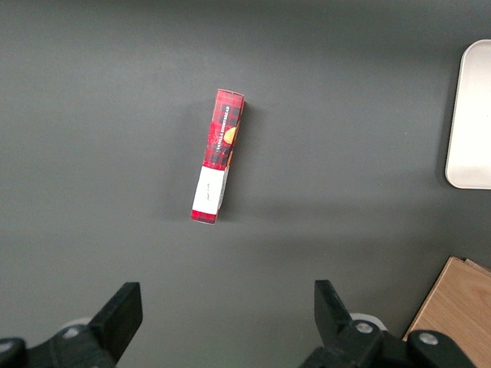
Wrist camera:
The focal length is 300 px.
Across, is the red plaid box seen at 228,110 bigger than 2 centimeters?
Yes

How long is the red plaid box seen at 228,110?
22.0 centimeters

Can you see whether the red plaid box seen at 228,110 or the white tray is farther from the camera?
The white tray

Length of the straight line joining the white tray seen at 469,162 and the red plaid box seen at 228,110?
46.1 centimeters

